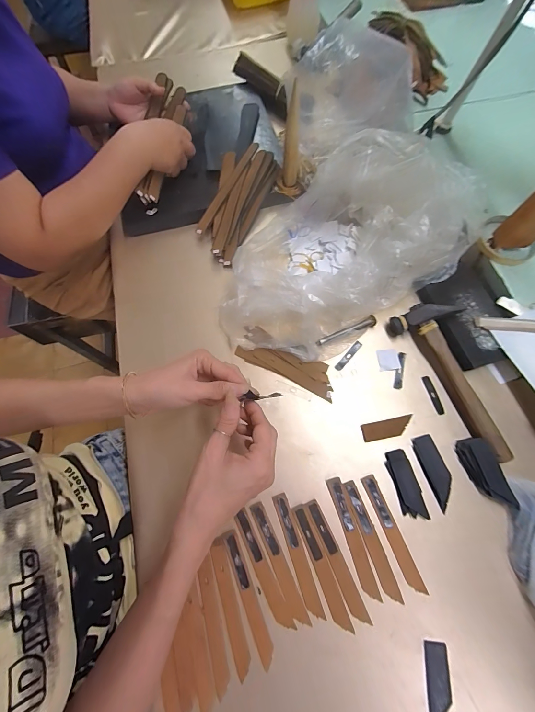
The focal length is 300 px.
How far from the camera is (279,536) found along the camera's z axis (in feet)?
1.162

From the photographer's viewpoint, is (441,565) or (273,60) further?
(273,60)

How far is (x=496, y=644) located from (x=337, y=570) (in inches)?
6.79

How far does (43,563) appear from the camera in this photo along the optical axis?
21.6 centimetres

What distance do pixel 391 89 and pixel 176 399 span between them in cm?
52.4

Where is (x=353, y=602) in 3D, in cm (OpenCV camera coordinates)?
(9.3, 26.7, 33.6)

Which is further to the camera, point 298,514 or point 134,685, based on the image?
point 298,514

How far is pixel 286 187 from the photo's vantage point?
1.574 feet

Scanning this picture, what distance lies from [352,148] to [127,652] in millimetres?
605

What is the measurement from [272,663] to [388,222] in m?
0.534

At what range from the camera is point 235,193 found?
469 millimetres

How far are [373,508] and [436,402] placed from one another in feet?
0.529

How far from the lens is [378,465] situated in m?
0.378

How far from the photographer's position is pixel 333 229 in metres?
0.460

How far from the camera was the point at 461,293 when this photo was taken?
0.428 meters

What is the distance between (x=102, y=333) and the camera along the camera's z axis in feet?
2.792

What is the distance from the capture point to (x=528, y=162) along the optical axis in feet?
1.697

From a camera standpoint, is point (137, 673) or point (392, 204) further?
point (392, 204)

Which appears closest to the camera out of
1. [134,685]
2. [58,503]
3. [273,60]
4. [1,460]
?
[1,460]

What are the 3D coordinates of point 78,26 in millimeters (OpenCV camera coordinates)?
(-615, -1073, 897)

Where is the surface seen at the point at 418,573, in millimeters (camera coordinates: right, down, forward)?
(169, 242, 346)

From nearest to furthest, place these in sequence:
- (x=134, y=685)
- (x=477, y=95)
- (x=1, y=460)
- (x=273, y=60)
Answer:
(x=1, y=460), (x=134, y=685), (x=477, y=95), (x=273, y=60)

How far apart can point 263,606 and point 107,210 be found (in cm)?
55.5
